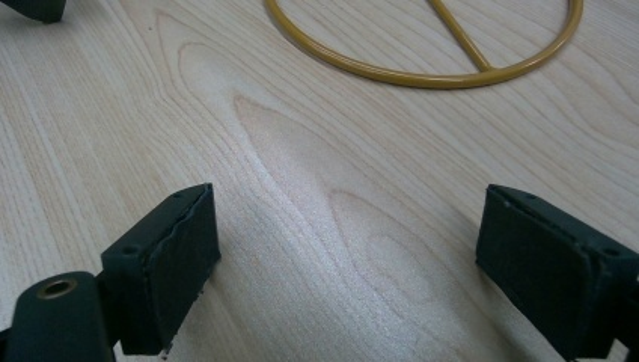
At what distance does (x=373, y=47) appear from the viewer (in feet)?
0.475

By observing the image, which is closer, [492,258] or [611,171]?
[492,258]

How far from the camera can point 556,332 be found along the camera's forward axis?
2.60 inches

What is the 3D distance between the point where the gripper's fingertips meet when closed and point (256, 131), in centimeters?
4.3

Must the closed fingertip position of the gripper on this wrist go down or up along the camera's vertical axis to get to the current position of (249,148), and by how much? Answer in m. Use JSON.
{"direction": "up", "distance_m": 0.020}

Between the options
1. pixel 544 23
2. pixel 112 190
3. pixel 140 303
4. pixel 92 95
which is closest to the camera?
pixel 140 303

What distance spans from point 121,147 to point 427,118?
0.115m

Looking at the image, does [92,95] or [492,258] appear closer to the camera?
[492,258]

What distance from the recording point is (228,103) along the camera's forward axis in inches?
5.09

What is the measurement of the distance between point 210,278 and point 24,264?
5.7 cm

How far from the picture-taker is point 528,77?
0.447 feet

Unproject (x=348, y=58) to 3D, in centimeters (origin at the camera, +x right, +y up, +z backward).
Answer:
(1.3, 5.3, -13.9)

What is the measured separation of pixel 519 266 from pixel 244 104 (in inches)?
4.14

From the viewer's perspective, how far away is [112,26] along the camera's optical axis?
0.152 meters

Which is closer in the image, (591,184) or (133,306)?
(133,306)

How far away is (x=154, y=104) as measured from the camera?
12.9 centimetres

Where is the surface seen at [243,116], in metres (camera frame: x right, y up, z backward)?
(-0.029, 0.025, -0.126)

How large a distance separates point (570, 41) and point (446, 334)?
14.4 centimetres

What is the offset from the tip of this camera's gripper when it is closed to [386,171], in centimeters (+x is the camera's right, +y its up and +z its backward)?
(1.5, 1.2, -0.3)

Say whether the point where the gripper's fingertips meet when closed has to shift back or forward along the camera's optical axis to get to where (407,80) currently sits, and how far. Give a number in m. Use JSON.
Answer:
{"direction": "forward", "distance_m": 0.021}

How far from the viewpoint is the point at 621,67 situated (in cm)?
13.9

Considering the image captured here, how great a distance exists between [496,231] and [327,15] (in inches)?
4.88

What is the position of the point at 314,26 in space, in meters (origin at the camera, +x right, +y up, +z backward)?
(-0.002, 0.072, -0.151)

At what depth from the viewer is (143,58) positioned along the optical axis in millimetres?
142

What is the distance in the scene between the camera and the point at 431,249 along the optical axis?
0.333 ft

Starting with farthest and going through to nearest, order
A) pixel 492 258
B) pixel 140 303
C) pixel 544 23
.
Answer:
pixel 544 23 → pixel 492 258 → pixel 140 303

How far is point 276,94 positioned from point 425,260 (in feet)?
0.274
